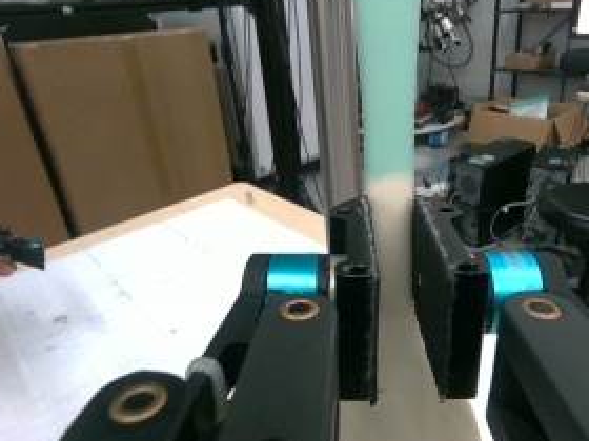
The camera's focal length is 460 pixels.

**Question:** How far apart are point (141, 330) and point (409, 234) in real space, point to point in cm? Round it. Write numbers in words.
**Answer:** fifty-one centimetres

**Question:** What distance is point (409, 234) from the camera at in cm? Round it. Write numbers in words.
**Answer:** eleven centimetres

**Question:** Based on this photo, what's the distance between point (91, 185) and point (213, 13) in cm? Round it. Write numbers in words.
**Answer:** one hundred one centimetres

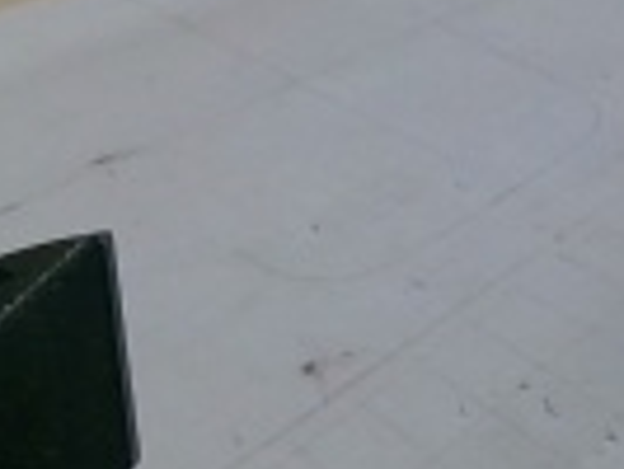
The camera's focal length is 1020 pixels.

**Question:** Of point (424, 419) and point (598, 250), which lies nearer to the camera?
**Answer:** point (424, 419)

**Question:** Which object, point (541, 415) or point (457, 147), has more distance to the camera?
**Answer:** point (457, 147)

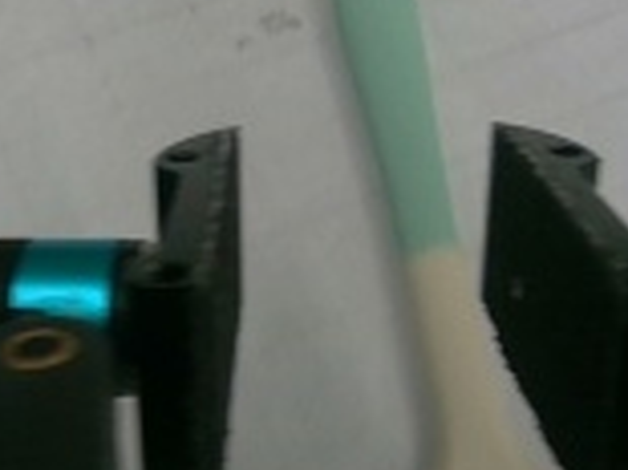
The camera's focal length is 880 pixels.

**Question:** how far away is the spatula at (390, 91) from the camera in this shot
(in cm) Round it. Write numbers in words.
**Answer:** eighteen centimetres

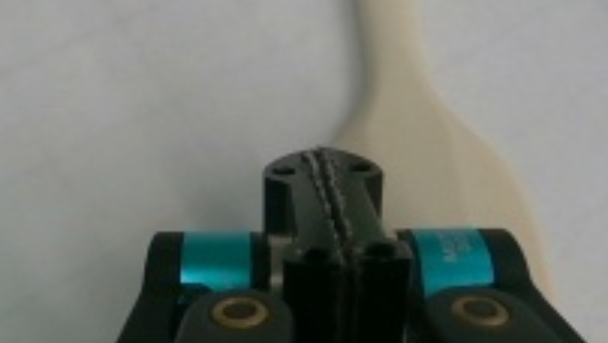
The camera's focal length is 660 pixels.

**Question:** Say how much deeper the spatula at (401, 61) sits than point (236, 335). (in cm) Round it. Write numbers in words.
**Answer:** seven centimetres

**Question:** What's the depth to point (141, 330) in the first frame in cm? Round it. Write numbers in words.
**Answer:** fifty-six centimetres

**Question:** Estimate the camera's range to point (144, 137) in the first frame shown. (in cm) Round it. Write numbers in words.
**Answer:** two hundred eight centimetres

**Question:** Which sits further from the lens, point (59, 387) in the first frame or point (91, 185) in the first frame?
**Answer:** point (91, 185) in the first frame

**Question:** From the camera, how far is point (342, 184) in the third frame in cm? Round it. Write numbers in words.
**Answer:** seventeen centimetres

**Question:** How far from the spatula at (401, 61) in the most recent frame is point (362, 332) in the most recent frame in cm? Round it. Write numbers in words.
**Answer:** seven centimetres

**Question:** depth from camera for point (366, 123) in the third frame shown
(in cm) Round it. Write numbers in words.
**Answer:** eighteen centimetres

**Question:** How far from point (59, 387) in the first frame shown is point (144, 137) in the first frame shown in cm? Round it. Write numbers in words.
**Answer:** one hundred seventy-three centimetres

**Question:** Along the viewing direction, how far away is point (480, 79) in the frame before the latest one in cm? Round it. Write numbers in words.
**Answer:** nineteen centimetres

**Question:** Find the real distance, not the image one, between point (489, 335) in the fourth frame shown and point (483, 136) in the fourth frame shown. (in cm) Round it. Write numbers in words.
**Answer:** seven centimetres

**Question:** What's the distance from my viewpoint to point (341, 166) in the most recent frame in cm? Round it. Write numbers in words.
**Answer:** nine centimetres

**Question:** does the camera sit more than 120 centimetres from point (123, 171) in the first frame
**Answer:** yep

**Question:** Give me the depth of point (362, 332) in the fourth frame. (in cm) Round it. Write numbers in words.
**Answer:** seven centimetres

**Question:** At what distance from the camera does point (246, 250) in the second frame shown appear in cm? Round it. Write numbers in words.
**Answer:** thirty centimetres

